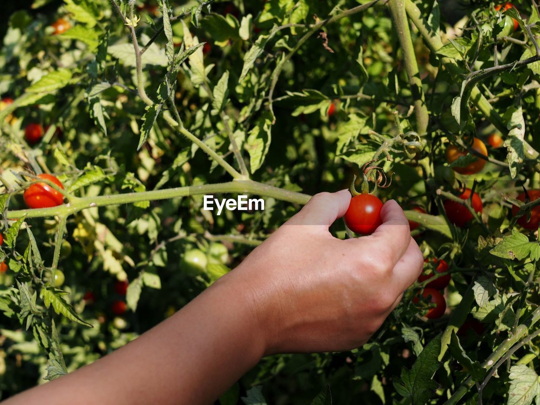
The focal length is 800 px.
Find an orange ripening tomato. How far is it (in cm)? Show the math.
Location: (459, 152)
Edges: (446, 157), (487, 155)
Size in the image = √((487 - 446)² + (157 - 155)²) = 41 px
Physical size ≈ 2.9 cm
Distance from the camera = focal length × physical size / size in the image = 800 × 2.9 / 41 = 56.6 cm
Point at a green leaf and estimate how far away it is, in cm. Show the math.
Location: (259, 141)
Edges: (252, 173), (266, 112)
Size in the image = √((266 - 252)² + (173 - 112)²) = 63 px
Physical size ≈ 4.6 cm
Distance from the camera = focal length × physical size / size in the image = 800 × 4.6 / 63 = 58.4 cm
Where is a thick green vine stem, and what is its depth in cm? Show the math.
Location: (165, 195)
Edges: (5, 214), (307, 195)
Size in the image = √((307 - 5)² + (214 - 195)²) = 303 px
Physical size ≈ 20.3 cm
Distance from the camera = focal length × physical size / size in the image = 800 × 20.3 / 303 = 53.6 cm
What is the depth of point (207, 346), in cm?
43.0
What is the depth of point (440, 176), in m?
0.56
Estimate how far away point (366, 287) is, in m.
0.45
